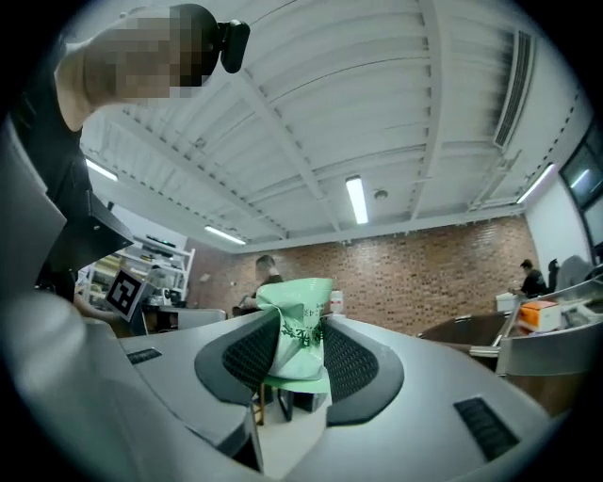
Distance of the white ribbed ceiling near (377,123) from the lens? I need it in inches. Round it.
58

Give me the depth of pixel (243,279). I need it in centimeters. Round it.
545

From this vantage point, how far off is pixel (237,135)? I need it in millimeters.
1855

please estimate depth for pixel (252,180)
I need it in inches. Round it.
111

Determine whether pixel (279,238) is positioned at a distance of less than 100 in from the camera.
no

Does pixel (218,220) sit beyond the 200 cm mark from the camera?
yes

